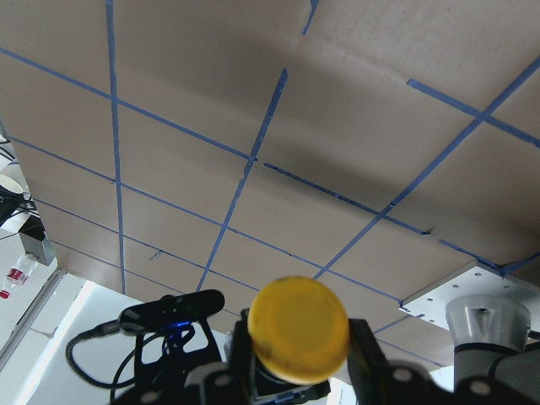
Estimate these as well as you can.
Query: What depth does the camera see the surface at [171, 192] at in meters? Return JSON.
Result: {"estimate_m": 0.781}
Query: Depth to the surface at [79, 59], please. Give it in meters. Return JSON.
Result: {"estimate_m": 0.570}
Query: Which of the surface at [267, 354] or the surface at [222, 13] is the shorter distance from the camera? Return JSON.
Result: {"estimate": "surface at [267, 354]"}
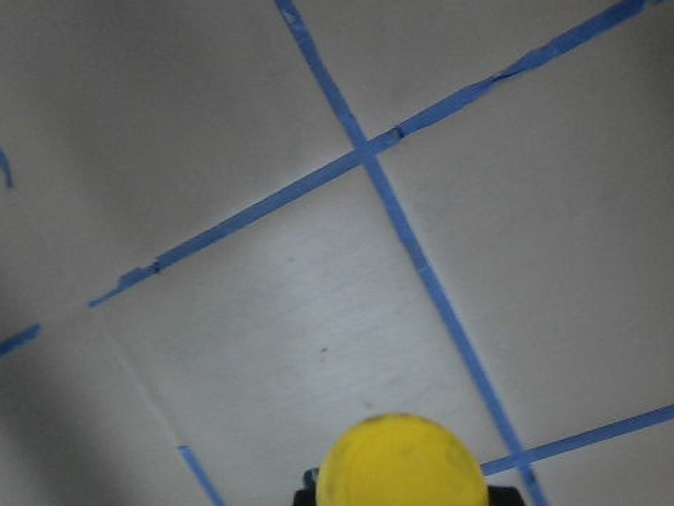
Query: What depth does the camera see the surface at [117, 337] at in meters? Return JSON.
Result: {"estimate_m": 0.513}
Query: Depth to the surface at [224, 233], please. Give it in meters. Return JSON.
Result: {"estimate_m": 0.460}
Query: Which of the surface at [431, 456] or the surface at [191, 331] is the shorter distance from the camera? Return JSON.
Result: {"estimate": "surface at [431, 456]"}
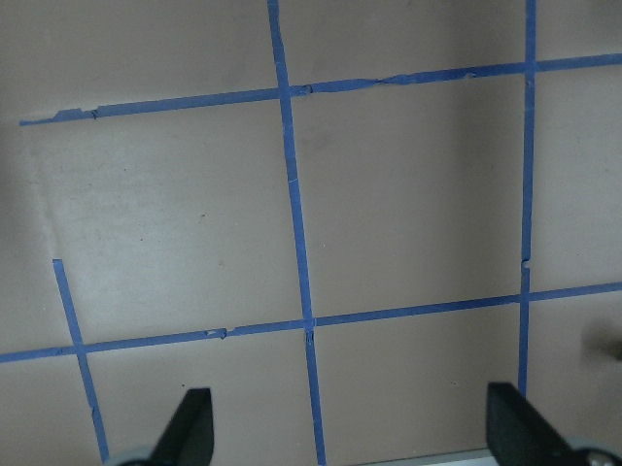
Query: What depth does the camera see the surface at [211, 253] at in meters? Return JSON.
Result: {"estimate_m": 0.456}
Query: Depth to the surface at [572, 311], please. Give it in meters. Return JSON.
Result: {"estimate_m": 0.492}
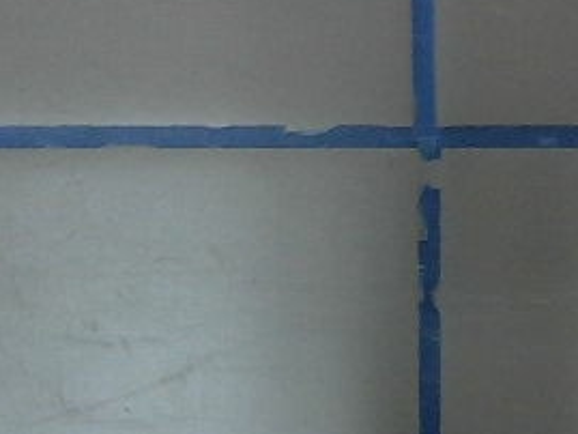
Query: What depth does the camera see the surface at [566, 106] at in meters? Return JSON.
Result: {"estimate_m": 0.425}
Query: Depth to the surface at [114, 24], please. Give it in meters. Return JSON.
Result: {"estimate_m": 0.429}
